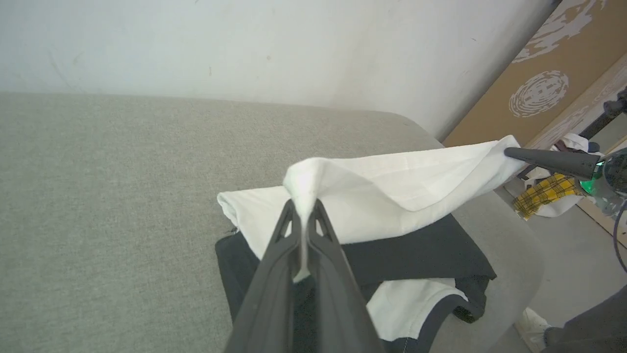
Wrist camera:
The surface at <111, 313> and the surface at <282, 46>: distance?
[A] 0.05 meters
[B] 0.11 meters
[C] 0.25 meters
[D] 0.54 meters
Answer: [D]
The surface at <419, 120> and the surface at <476, 326>: distance?
[A] 0.54 meters
[B] 0.90 meters
Answer: [B]
The surface at <204, 162> and the surface at <336, 124>: distance?
[A] 0.06 meters
[B] 0.27 meters
[C] 0.03 meters
[D] 0.12 meters
Answer: [B]
The surface at <419, 120> and the surface at <204, 162>: which of them is farther from the lens?
[A] the surface at <419, 120>
[B] the surface at <204, 162>
Answer: [A]
i need the depth for the surface at <248, 195>
[A] 0.13 meters
[B] 0.25 meters
Answer: [B]
Compared with the surface at <476, 326>, is the surface at <282, 46> farther from the camera?
[A] Yes
[B] No
Answer: [A]
is the surface at <111, 313> closer than 0.1 meters to the camera
[A] Yes
[B] No
Answer: [B]
Could you estimate how far the surface at <336, 124> is from the camera?
[A] 2.29 meters
[B] 0.80 meters
[C] 0.47 meters
[D] 1.35 meters
Answer: [C]
